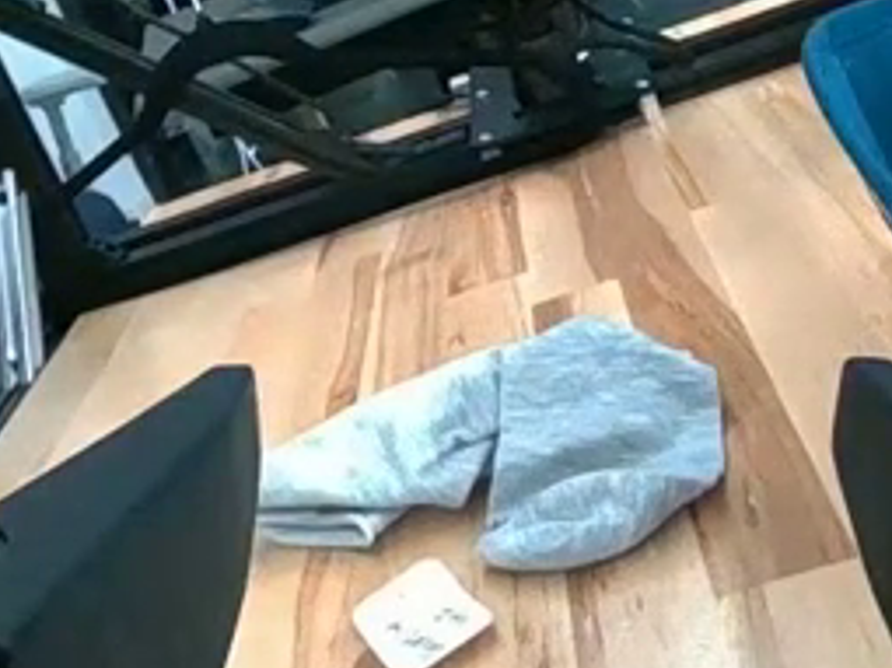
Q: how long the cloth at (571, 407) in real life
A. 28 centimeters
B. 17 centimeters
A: B
